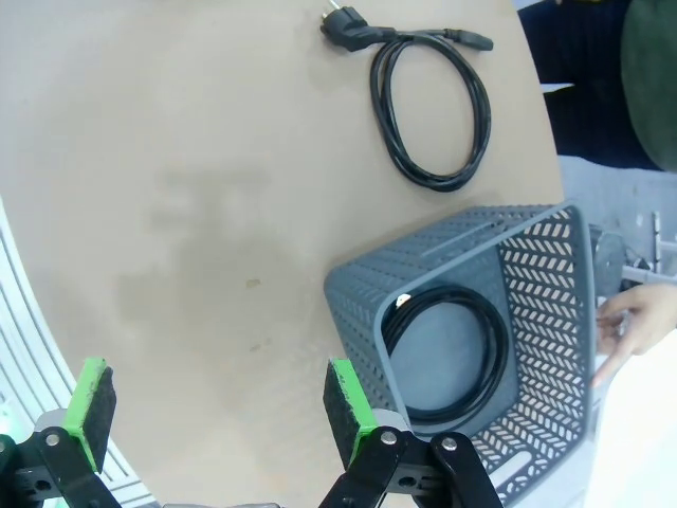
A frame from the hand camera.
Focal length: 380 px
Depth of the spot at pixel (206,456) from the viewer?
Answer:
It's about 32.1 cm away.
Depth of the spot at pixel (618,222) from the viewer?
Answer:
It's about 177.5 cm away.
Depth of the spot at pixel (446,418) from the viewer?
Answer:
It's about 41.4 cm away.
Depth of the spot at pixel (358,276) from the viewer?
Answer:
It's about 29.8 cm away.
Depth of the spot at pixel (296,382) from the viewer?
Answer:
It's about 34.1 cm away.
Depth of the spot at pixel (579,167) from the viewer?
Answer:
It's about 158.5 cm away.
